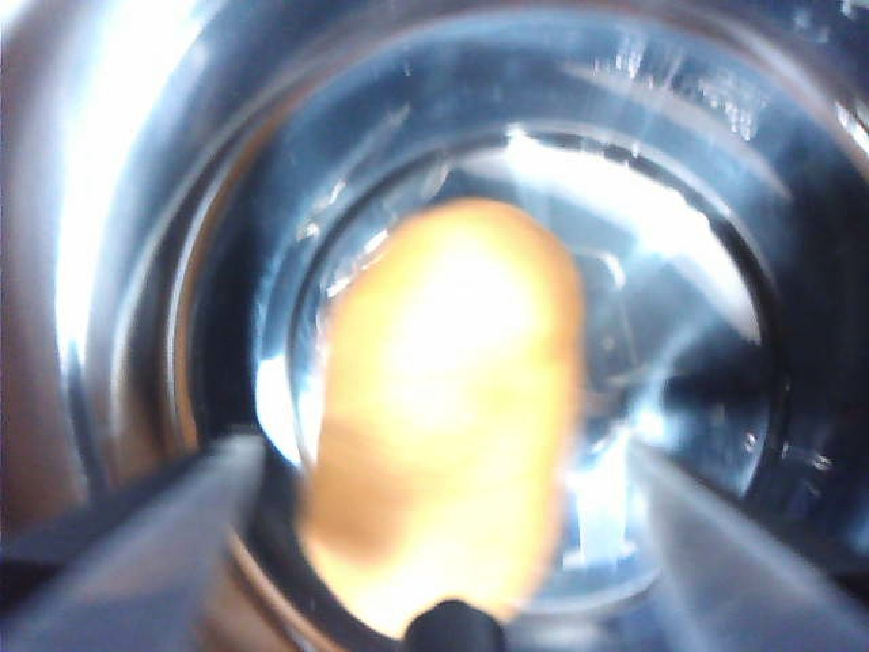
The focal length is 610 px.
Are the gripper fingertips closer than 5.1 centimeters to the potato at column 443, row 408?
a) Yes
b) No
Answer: a) Yes
